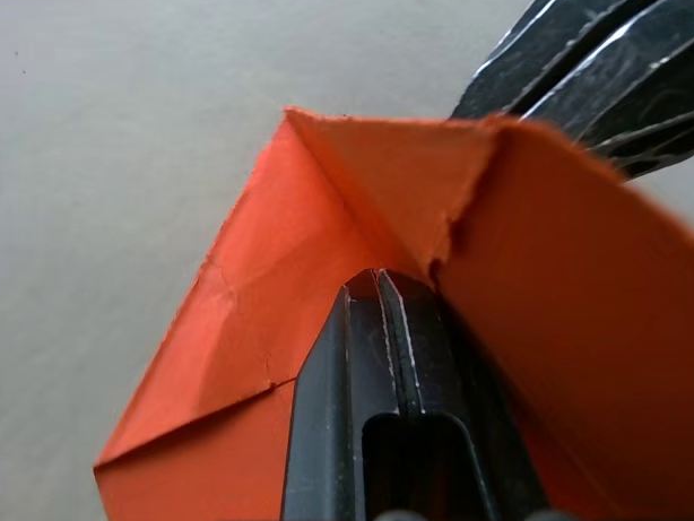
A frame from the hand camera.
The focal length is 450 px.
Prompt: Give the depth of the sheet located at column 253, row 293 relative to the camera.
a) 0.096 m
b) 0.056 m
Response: a) 0.096 m

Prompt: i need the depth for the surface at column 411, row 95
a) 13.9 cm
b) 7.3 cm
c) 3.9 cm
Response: a) 13.9 cm

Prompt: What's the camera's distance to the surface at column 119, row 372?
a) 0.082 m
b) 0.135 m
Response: a) 0.082 m

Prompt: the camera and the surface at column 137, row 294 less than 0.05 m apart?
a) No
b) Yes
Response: a) No

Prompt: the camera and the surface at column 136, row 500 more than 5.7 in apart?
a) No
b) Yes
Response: a) No

